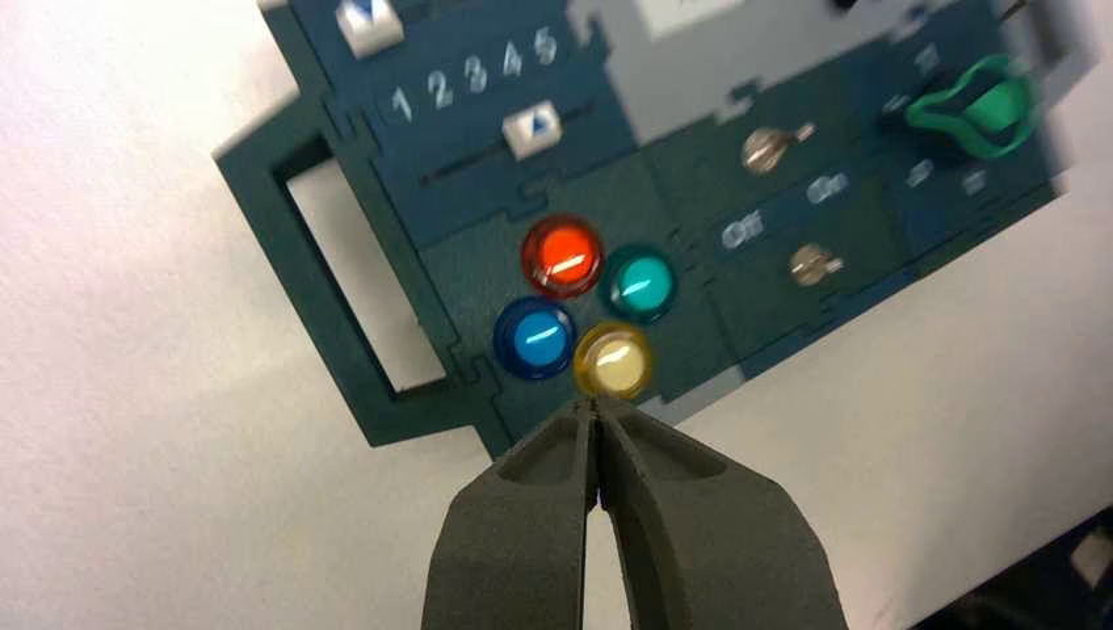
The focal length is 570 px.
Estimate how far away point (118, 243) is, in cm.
26.3
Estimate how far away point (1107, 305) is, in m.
0.406
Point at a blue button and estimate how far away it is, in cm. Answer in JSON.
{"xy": [536, 337], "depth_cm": 21.4}
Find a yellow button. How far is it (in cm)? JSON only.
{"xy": [612, 360], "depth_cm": 22.3}
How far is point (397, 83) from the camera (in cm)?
20.6
